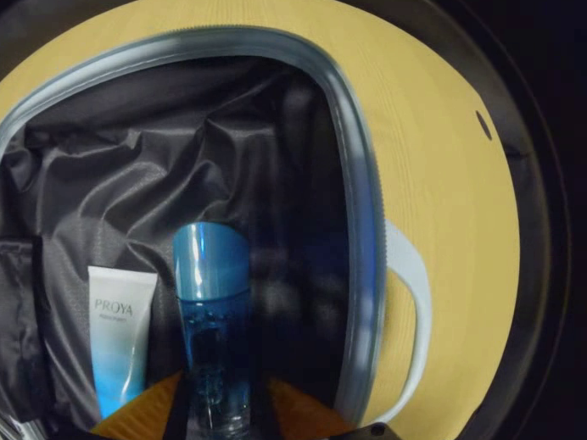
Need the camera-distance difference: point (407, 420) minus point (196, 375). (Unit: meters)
0.111 m

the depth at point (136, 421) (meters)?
0.060 m

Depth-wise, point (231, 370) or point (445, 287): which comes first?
Point (231, 370)

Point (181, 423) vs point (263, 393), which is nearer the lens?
Point (181, 423)

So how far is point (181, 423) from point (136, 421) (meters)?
0.017 m

